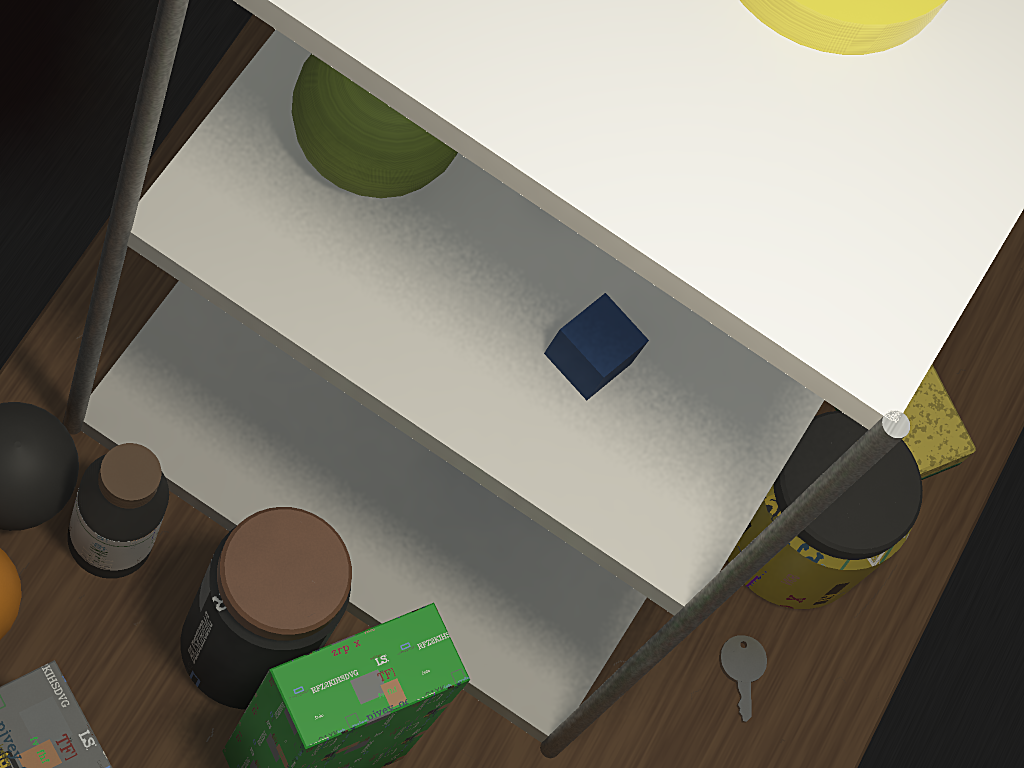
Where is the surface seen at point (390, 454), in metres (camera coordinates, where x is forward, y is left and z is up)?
(1.424, 0.066, -0.039)

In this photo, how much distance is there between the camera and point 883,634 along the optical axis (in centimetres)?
147.2

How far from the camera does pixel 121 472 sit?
1287mm

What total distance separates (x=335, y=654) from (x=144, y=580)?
19.9 cm

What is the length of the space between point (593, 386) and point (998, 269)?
18.94 inches

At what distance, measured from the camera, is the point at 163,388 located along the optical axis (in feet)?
4.616

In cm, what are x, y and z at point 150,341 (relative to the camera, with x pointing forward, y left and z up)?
(141.5, 19.6, 2.3)

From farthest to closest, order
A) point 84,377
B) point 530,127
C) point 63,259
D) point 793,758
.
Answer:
point 63,259 → point 793,758 → point 84,377 → point 530,127

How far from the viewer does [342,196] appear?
119.9 cm

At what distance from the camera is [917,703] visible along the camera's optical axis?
2.203m

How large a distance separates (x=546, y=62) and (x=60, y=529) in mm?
525

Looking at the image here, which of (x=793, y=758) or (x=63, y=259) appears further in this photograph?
(x=63, y=259)

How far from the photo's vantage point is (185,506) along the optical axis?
1.402m

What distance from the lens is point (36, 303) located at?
84.49 inches

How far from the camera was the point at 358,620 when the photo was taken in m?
1.402

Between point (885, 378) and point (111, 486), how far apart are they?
0.474 meters

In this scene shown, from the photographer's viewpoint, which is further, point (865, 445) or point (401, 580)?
point (401, 580)

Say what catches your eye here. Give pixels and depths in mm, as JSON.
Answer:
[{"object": "key", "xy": [743, 668], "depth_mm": 1440}, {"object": "box", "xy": [352, 699], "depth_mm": 1213}]
